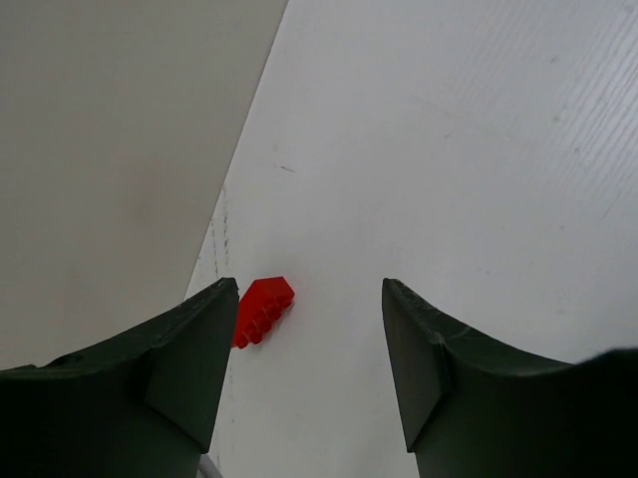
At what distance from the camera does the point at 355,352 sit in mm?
283

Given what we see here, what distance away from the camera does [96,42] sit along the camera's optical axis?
0.784 feet

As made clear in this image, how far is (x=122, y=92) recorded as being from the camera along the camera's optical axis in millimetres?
260

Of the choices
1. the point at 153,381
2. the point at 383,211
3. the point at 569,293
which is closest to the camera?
the point at 153,381

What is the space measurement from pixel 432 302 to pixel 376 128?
4.82 inches

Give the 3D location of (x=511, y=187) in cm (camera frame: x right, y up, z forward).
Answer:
(10.7, 3.2, 21.7)

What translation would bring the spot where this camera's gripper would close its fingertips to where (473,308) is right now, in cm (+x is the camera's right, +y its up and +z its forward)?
(9.6, -2.2, 8.2)

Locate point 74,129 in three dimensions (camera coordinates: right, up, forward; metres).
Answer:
(-0.162, 0.075, 0.253)

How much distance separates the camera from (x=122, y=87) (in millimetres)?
258

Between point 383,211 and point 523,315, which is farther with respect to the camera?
point 383,211

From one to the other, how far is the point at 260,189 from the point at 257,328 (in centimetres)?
11.7

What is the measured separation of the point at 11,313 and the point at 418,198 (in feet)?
1.001

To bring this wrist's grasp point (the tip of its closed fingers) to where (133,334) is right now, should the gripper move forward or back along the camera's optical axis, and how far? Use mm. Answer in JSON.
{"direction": "back", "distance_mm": 57}

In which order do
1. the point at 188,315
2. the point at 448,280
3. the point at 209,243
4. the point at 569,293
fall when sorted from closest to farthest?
the point at 188,315 < the point at 569,293 < the point at 448,280 < the point at 209,243

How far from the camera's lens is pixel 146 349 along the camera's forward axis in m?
0.082

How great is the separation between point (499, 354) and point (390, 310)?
2.15 inches

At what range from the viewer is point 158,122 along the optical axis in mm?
288

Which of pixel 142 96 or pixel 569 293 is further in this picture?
pixel 142 96

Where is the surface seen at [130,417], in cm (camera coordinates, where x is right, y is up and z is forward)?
(-3.4, -3.1, 6.8)

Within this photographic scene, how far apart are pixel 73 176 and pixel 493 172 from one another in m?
0.274

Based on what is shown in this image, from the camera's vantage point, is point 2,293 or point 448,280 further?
point 2,293

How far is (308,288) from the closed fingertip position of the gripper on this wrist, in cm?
15.9

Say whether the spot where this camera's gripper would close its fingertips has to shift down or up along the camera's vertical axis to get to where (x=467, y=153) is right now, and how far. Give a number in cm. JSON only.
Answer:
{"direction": "up", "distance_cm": 7.0}

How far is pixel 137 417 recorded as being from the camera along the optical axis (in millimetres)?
71

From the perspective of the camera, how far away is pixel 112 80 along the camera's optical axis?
252mm

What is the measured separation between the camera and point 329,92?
11.46 inches

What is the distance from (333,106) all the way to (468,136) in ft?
0.344
